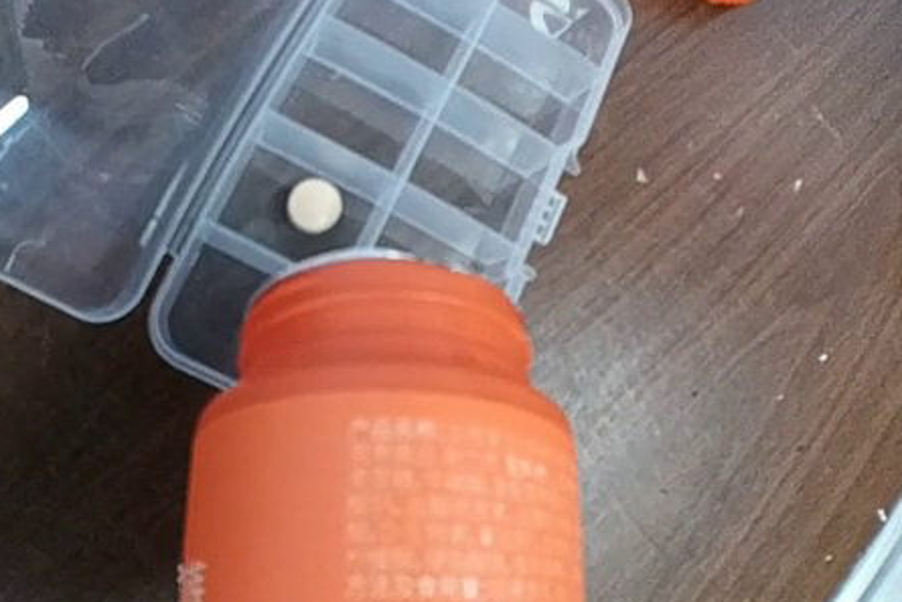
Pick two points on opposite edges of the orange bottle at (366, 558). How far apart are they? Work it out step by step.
Physical size: about 4.6 cm
Endpoints: (185, 558), (580, 558)
Size in the image = 580 - 185 = 395 px
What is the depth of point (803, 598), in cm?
18.4
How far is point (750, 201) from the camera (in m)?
0.173
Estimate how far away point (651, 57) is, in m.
0.165
